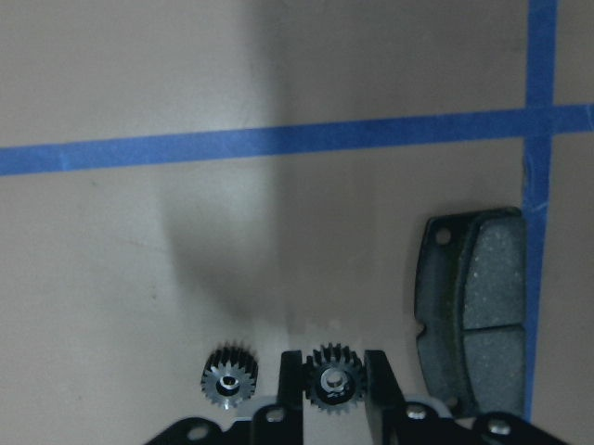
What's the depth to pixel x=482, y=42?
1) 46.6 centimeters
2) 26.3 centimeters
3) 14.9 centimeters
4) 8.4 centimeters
3
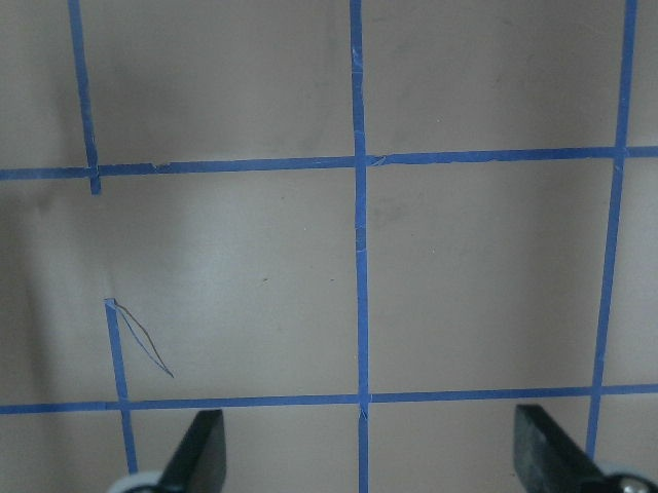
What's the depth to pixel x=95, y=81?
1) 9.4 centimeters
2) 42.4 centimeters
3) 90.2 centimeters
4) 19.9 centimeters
2
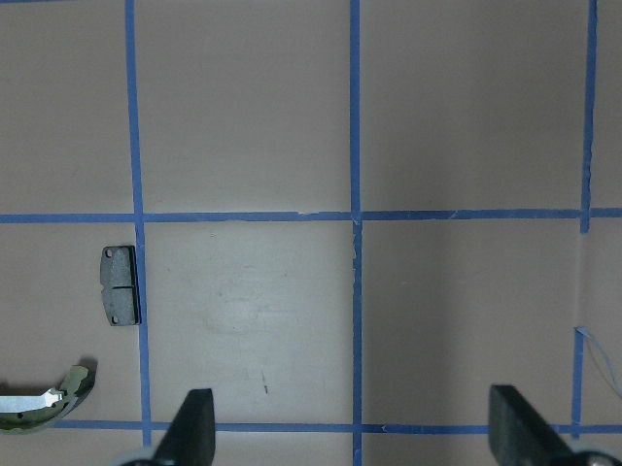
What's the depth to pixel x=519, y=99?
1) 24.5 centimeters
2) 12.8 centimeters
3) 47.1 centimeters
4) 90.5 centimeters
3
